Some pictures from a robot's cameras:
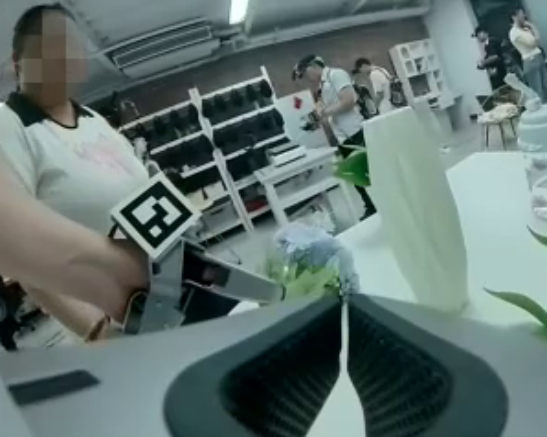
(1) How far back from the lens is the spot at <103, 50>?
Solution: 2.85 m
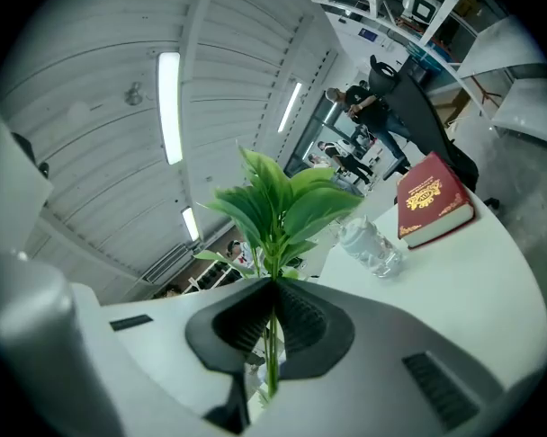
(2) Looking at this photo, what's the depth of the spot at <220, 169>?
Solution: 2.88 m
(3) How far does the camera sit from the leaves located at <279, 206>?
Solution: 0.11 m
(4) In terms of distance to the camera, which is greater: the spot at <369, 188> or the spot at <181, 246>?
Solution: the spot at <181, 246>
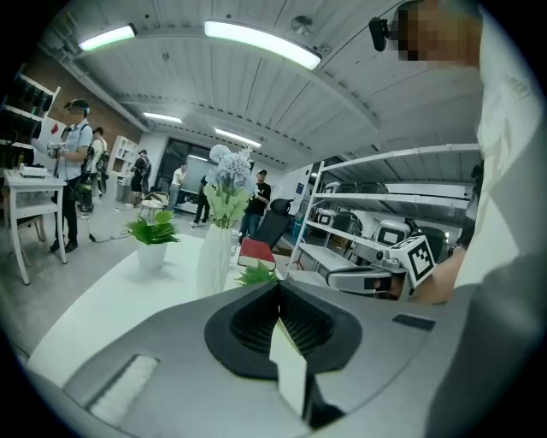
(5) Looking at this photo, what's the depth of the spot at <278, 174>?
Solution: 4.77 m
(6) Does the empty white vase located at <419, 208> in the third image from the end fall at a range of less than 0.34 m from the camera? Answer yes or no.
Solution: yes
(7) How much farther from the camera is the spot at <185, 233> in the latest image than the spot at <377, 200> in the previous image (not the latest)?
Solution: 0.42 m
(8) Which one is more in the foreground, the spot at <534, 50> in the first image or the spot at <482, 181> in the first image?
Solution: the spot at <482, 181> in the first image
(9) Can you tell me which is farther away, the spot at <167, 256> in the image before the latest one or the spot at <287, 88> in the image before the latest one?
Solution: the spot at <167, 256> in the image before the latest one
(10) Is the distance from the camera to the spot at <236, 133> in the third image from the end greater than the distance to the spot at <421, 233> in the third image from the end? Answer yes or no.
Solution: yes
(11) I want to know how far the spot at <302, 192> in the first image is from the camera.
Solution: 2.05 m
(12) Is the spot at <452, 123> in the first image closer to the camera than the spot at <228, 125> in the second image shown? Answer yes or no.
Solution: no
